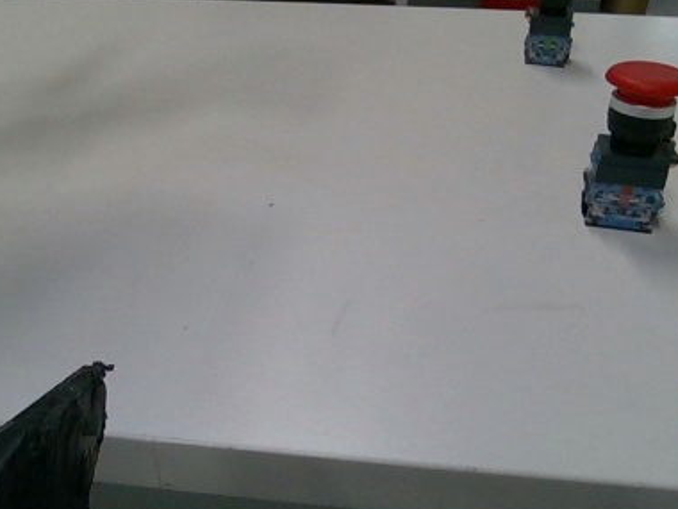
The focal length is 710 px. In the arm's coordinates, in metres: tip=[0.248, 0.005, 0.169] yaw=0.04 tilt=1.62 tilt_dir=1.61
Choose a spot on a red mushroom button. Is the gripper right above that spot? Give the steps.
Red mushroom button: at (636, 150)
Spot straight below the gripper: below the image
Offset right in the image ≈ 0.129 m
Offset up in the image ≈ 0.226 m
Image right, in the arm's axes = (cos(yaw), sin(yaw)) = (cos(0.04), sin(0.04)) = (0.999, 0.040)
Image up, in the arm's axes = (-sin(yaw), cos(yaw)) = (-0.040, 0.999)
Move = offset right × image right + offset up × image up = 0.129 × (0.999, 0.040) + 0.226 × (-0.040, 0.999) = (0.120, 0.231) m
New position = tip + move = (0.248, 0.005) + (0.120, 0.231) = (0.368, 0.236) m
Distance to move = √(0.120² + 0.231²) = 0.260 m
Lined up (within 0.02 m)? 0.260 ≥ 0.02, so no
